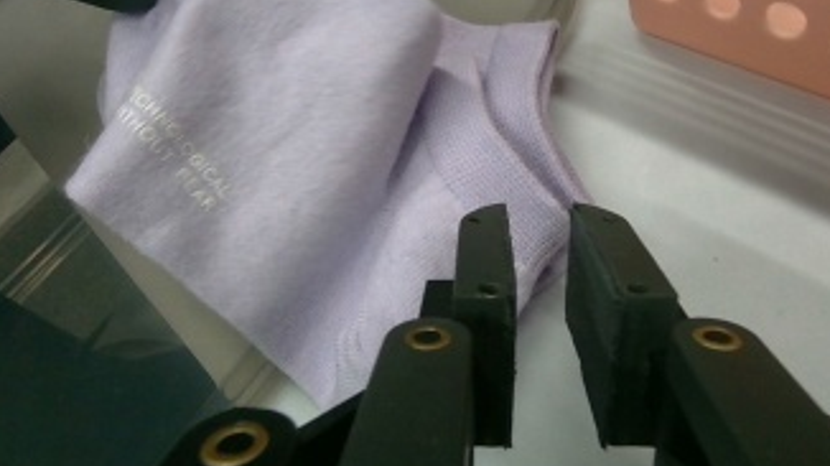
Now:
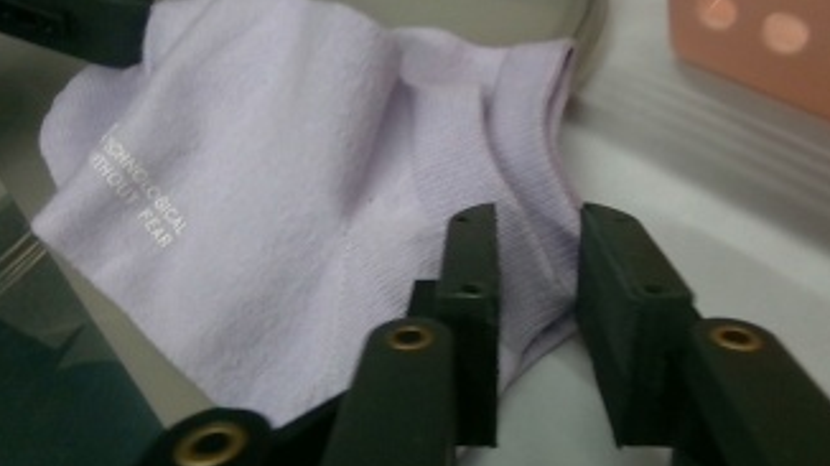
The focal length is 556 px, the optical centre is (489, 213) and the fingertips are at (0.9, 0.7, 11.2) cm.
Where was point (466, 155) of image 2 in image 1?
[469, 121]
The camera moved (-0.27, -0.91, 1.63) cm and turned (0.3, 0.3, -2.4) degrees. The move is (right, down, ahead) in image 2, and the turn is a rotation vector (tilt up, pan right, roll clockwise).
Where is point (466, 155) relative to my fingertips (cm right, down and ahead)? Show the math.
In image 1: (469, 121)
Lens distortion: small
Without the rotation = (469, 121) rotated by (-0.3, -0.3, 2.4) degrees = (470, 123)
Shift in y = 123 - 155 = -32 px
Pixels from centre = 123 - 213 = -90 px
Depth = (focal length · move down - pixels from centre · move ahead) / shift = (556 · (-0.91) - (-90) · 1.63) / (-32) = (-505.96 - (-146.7)) / (-32) = -359.26 / (-32) = 11.2 cm
Right of the camera = (x - centre x) · depth / focal length = (466 - 489) · 11.2 / 556 = -0.5 cm
Down from the camera = (y - centre y) · depth / focal length = (155 - 213) · 11.2 / 556 = -1.2 cm
Offset = (right, down, depth) - fingertips = (-0.5, -1.2, 11.2) - (0.9, 0.7, 11.2) = (-1.4, -1.9, 0.0) cm
Between the fingers? maybe
